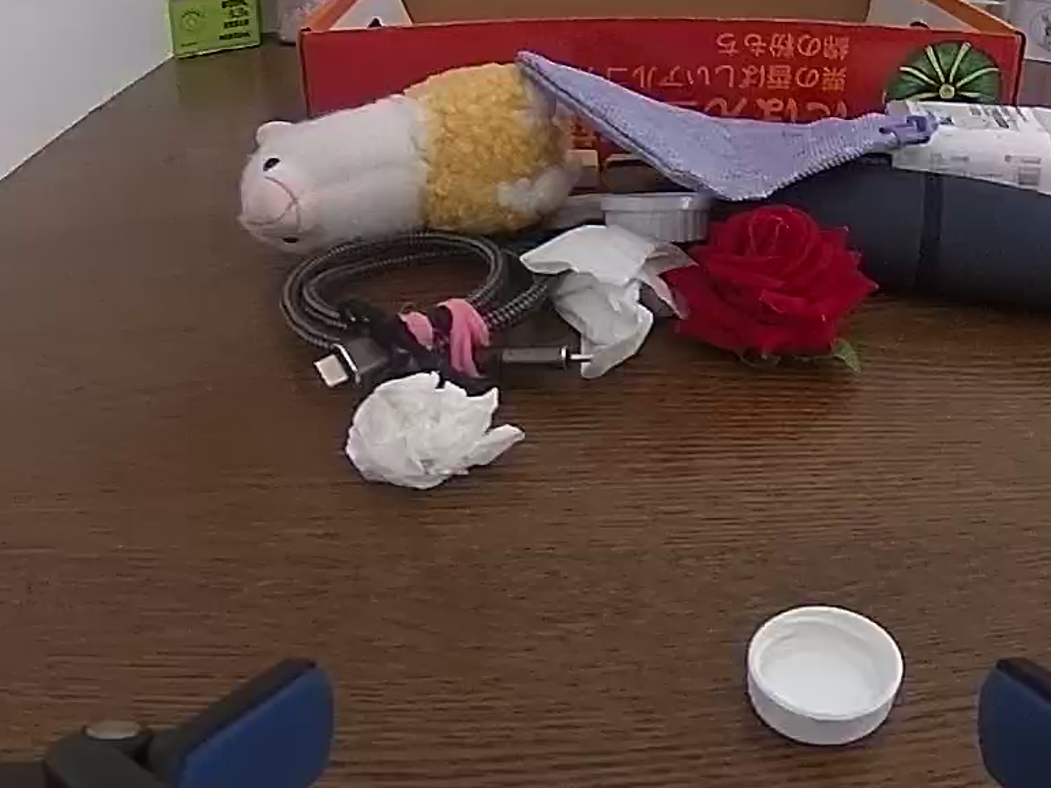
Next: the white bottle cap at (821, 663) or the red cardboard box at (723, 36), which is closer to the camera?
The white bottle cap

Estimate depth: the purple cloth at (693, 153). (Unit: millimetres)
315 millimetres

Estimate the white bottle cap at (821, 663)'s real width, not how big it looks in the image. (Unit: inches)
1.2 inches

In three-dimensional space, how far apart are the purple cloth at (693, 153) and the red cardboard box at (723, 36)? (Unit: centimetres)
13.0 centimetres

